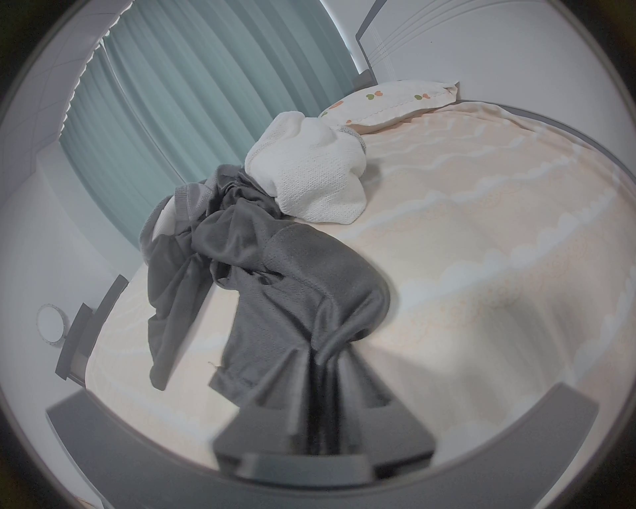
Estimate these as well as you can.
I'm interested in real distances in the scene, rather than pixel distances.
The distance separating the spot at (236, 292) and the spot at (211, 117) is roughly 61.3 inches.
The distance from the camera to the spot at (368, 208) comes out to 6.5 inches.
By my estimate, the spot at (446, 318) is 2.9 inches from the camera.
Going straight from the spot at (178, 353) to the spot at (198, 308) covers 2.4 inches.
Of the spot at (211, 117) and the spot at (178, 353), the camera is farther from the spot at (211, 117).
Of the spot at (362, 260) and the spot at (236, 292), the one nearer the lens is the spot at (362, 260).
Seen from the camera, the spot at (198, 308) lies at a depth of 7.2 inches.
